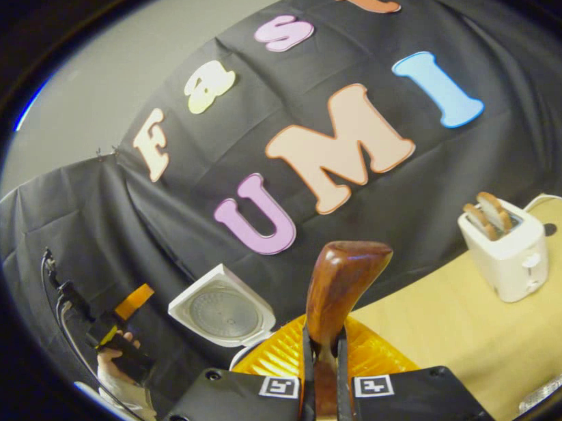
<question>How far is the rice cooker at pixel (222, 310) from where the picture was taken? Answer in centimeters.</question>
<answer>46.4 cm</answer>
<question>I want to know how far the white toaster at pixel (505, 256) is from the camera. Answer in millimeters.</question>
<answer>201 mm</answer>
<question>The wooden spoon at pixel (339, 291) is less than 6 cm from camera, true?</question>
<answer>No</answer>
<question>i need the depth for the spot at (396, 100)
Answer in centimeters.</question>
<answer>49.4 cm</answer>
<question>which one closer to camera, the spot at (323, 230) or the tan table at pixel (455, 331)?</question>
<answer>The tan table at pixel (455, 331)</answer>
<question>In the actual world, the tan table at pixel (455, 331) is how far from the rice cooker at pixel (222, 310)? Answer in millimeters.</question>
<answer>530 mm</answer>
